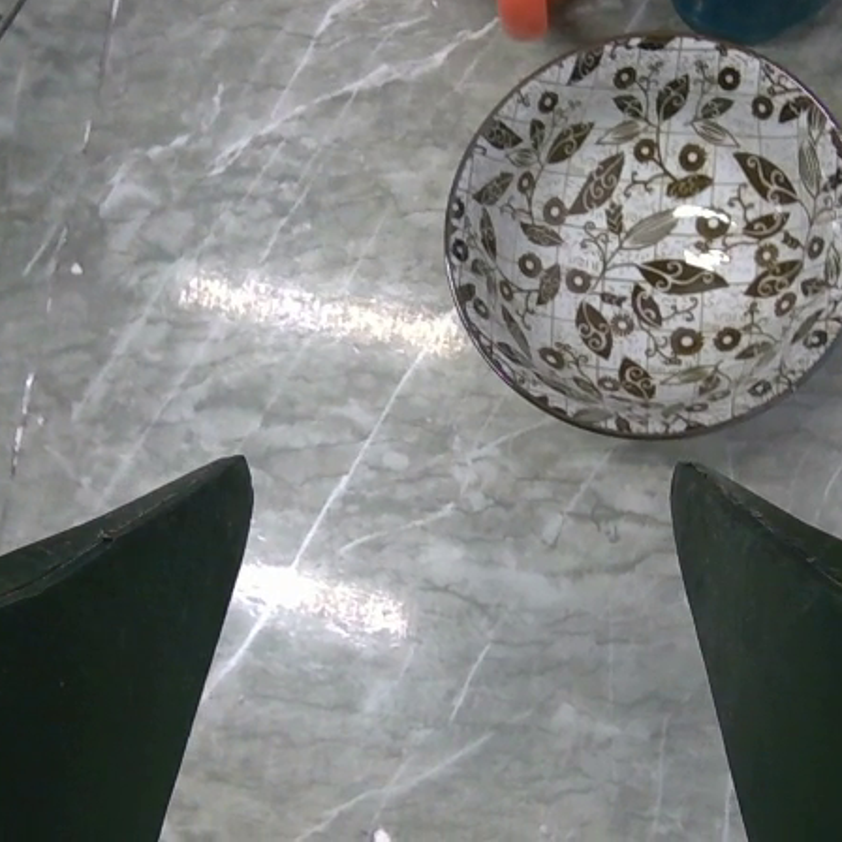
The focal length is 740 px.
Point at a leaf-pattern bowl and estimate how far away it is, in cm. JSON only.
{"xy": [658, 213], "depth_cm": 25.2}
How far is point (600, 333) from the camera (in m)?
0.25
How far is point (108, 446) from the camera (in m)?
0.28
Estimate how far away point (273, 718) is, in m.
0.27
